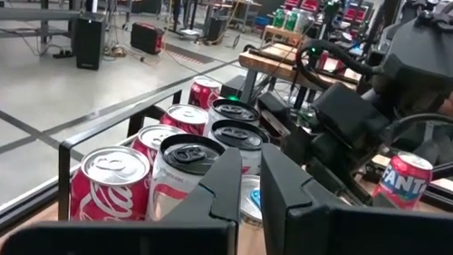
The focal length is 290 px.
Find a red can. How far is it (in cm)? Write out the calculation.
Position in the image: (406, 179)
Opposite edges: (394, 202), (418, 156)
Apparent span = √((418 − 394)² + (202 − 156)²) = 52 px
Real span ≈ 9.2 cm
Depth = focal length × real span ÷ apparent span = 290 × 9.2 ÷ 52 = 51.3 cm
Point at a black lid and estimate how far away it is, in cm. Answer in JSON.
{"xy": [190, 152], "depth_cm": 22.3}
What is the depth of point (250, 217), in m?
0.206
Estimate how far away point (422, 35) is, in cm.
24.9
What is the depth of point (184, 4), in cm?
569.4
